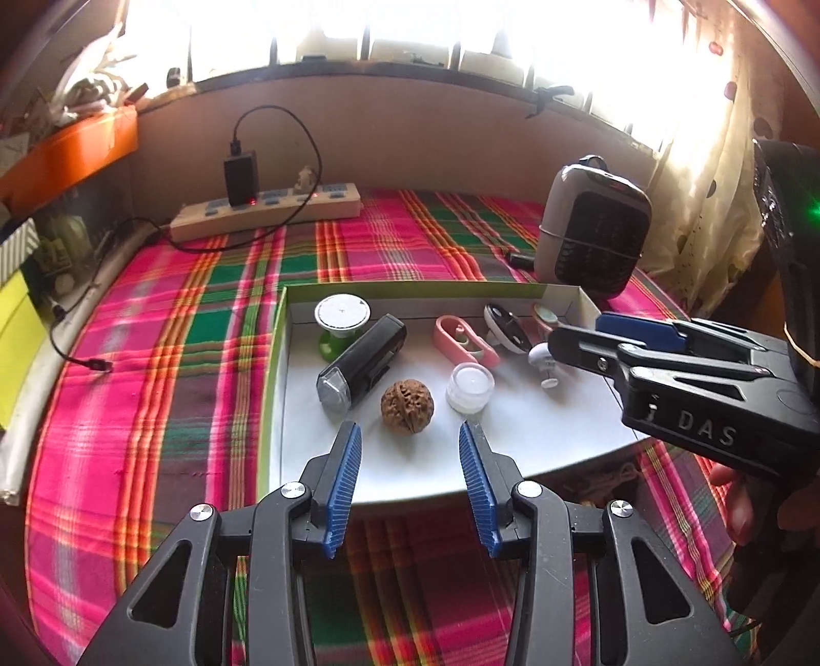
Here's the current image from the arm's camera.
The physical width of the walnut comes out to 1.1 inches.
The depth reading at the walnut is 6.3 inches.
